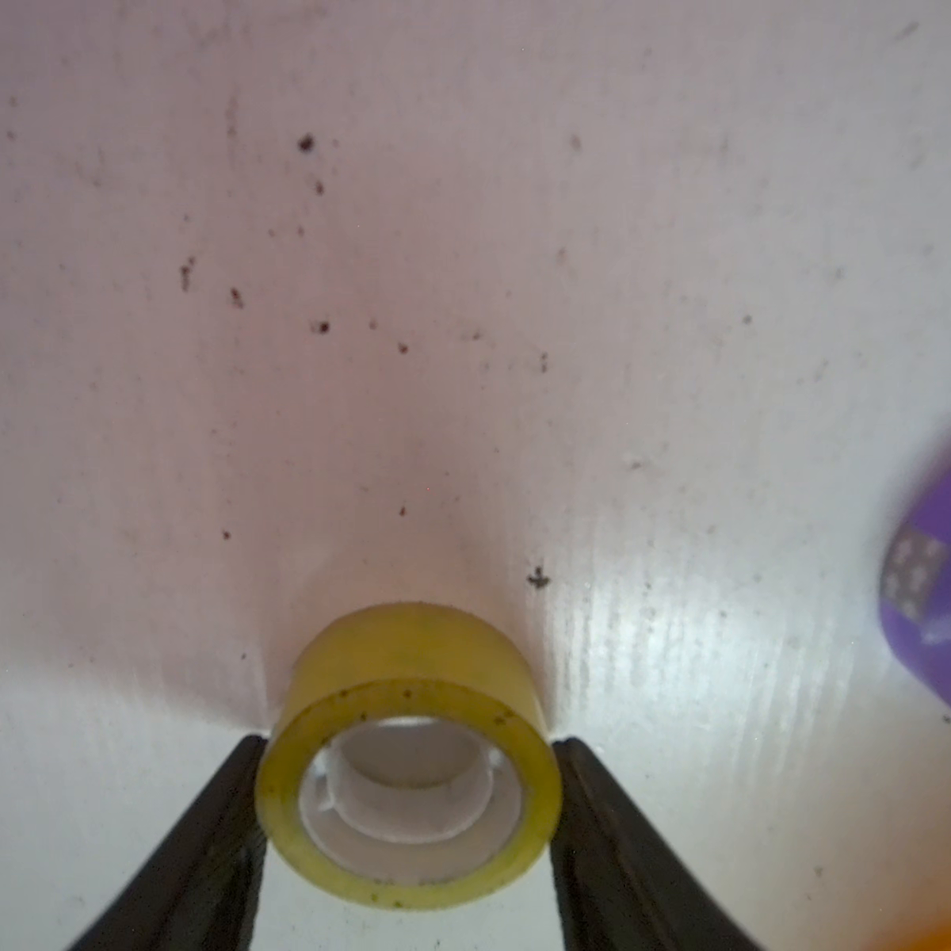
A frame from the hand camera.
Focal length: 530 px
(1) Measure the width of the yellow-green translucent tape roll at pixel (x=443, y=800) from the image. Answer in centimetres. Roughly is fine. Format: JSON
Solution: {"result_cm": 5}
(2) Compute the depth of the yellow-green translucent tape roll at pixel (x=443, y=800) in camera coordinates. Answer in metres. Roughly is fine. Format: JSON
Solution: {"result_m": 0.10}
